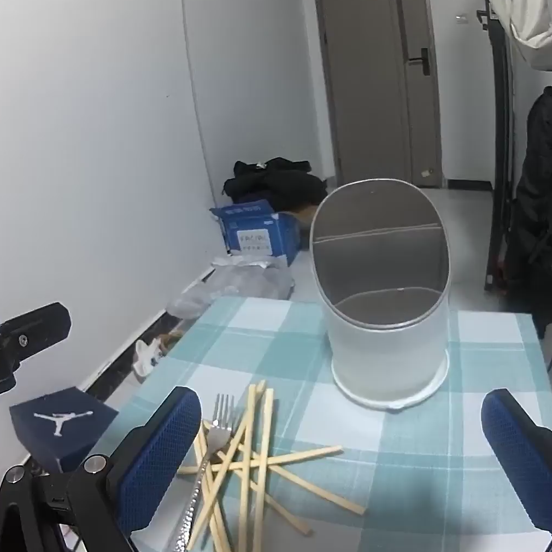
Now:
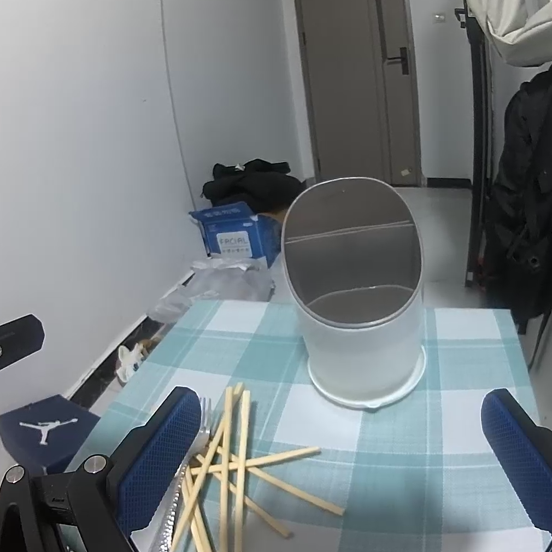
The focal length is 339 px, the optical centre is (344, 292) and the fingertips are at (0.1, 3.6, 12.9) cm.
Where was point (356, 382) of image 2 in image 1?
[379, 383]
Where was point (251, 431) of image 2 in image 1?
[274, 429]
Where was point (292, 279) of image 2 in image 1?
[320, 279]
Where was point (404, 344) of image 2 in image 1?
[430, 345]
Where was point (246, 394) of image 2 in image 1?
[270, 391]
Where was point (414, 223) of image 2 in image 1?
[441, 226]
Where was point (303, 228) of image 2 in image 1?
[332, 228]
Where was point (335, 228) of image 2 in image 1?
[364, 228]
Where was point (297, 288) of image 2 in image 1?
[325, 288]
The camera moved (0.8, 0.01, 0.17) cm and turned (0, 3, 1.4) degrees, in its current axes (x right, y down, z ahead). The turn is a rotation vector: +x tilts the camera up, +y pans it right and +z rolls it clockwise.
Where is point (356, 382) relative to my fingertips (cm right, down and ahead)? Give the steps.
Match in image 1: (379, 383)
Lens distortion: small
Without the rotation = (379, 383) rotated by (0, -3, -1.4) degrees = (363, 382)
Disparity in x = 363 - 356 = 7 px, too small to triangulate
Depth by eye: about 27.2 cm
Right of the camera: about 1.0 cm
Down from the camera: about 7.4 cm
Offset = (right, down, depth) - fingertips = (1.0, 7.4, 27.2) - (0.1, 3.6, 12.9) = (0.9, 3.8, 14.3) cm
Between the fingers? no
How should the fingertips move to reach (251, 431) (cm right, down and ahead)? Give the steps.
Match in image 1: (274, 429)
Lens distortion: too large to triangulate
Depth by eye: about 27.8 cm
Right of the camera: about -8.3 cm
Down from the camera: about 12.4 cm
Offset = (right, down, depth) - fingertips = (-8.3, 12.4, 27.8) - (0.1, 3.6, 12.9) = (-8.4, 8.8, 14.9) cm
Between the fingers? no
